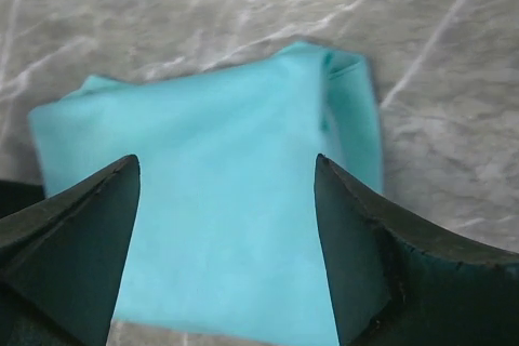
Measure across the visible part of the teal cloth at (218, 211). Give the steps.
Real size: about 17.1 cm
Edge pixels: (196, 74), (240, 337)
Apparent size = sqrt((240 - 196)^2 + (337 - 74)^2) = 267 px
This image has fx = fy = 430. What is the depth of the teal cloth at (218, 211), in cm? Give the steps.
Depth = focal length * real size / apparent size = 430 * 17.1 / 267 = 27.5 cm
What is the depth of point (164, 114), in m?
0.29
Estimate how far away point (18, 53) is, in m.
0.37
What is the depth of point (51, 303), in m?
0.08
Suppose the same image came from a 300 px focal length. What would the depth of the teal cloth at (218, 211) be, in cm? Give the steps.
Depth = focal length * real size / apparent size = 300 * 17.1 / 267 = 19.2 cm
